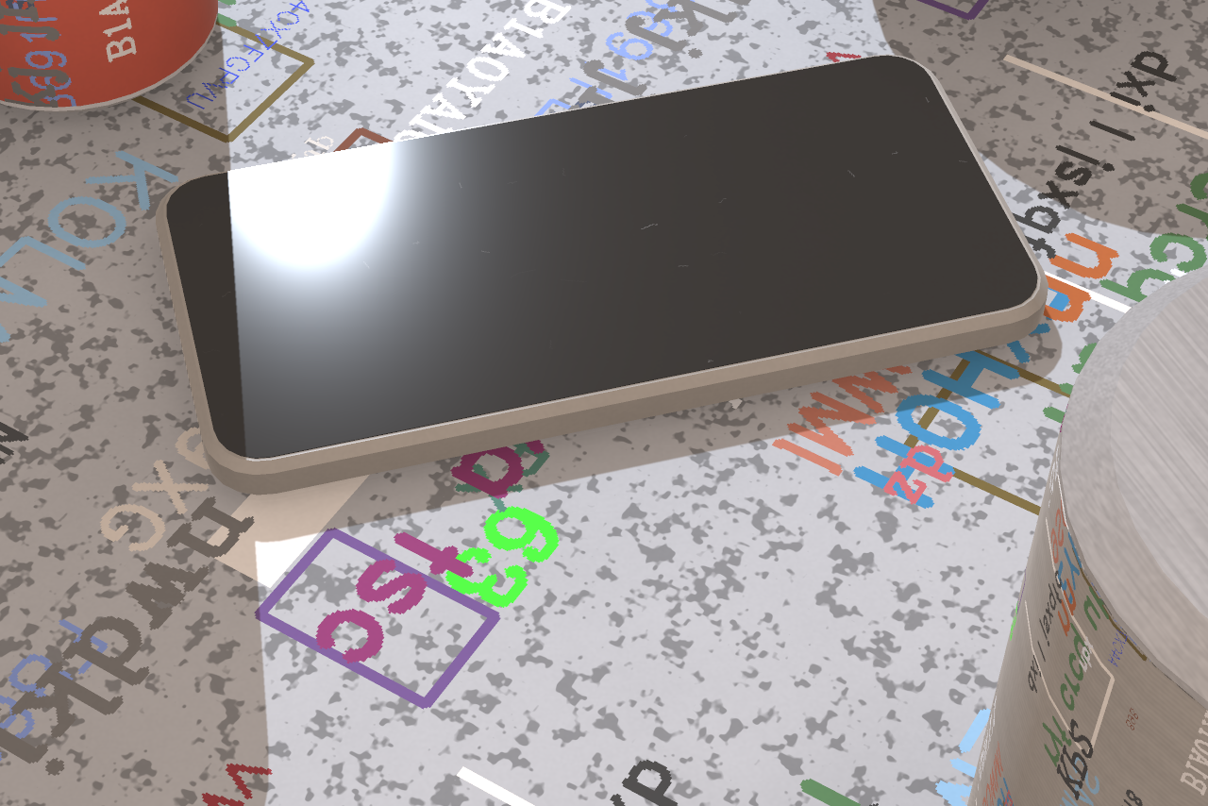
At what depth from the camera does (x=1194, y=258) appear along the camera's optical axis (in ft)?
1.325

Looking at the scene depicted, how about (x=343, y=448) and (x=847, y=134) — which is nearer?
(x=343, y=448)

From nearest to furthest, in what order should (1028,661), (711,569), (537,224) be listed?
1. (1028,661)
2. (711,569)
3. (537,224)

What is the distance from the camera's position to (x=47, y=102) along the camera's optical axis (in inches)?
16.44

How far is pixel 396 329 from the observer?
380 mm

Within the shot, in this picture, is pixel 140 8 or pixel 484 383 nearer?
pixel 484 383

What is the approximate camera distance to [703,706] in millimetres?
343

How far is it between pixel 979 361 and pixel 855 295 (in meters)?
0.023

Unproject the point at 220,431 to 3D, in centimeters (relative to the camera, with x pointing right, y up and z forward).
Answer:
(-6.0, -0.4, 36.5)

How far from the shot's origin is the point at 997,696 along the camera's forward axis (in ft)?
0.840

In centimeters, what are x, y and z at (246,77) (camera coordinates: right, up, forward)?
(-6.6, 6.0, 43.2)

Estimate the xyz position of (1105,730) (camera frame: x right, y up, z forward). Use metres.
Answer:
(0.047, -0.031, 0.220)

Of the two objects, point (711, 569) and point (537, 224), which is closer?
point (711, 569)

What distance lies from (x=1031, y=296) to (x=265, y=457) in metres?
0.128

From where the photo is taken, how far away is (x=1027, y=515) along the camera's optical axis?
36.7cm

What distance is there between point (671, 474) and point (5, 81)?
5.61 inches

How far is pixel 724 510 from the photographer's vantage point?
367 mm

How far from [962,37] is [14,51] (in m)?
0.174

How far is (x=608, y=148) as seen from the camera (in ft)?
1.339

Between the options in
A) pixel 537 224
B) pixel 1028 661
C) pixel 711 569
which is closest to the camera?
pixel 1028 661

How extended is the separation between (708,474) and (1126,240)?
0.091 m

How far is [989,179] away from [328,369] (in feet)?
0.392

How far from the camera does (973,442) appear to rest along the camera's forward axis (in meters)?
0.376
